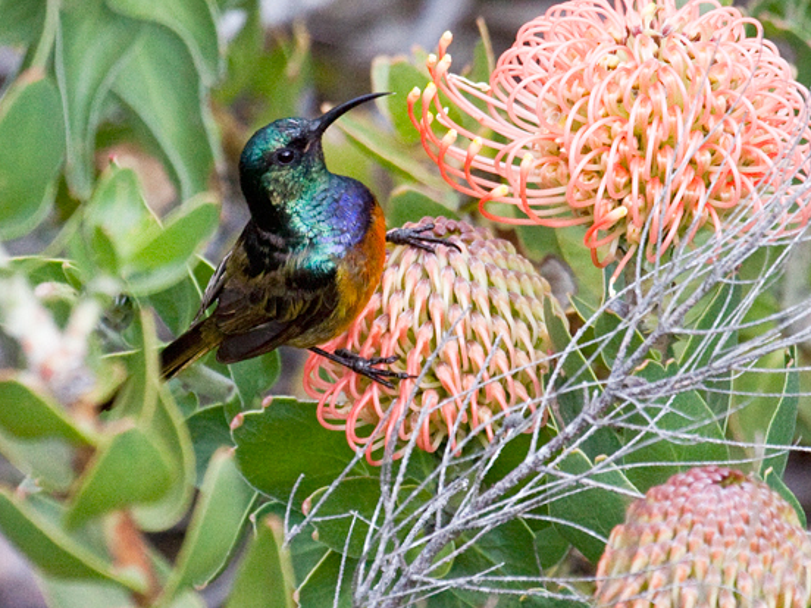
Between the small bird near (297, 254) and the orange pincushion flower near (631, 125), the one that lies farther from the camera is the small bird.
